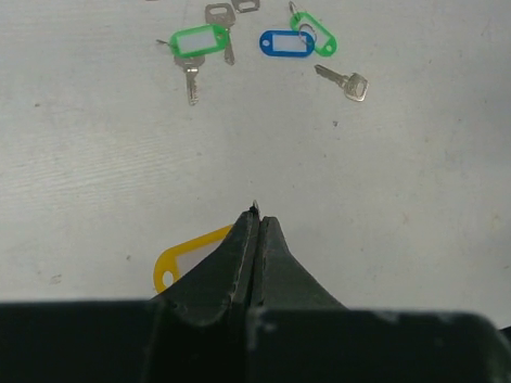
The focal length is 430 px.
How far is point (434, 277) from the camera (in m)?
0.394
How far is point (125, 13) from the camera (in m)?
0.339
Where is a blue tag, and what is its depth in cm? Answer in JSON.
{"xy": [278, 43], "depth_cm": 36.9}
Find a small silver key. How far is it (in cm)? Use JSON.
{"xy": [355, 87], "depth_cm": 38.7}
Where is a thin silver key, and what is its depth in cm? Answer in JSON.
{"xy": [217, 14], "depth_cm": 35.8}
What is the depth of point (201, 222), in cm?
34.2
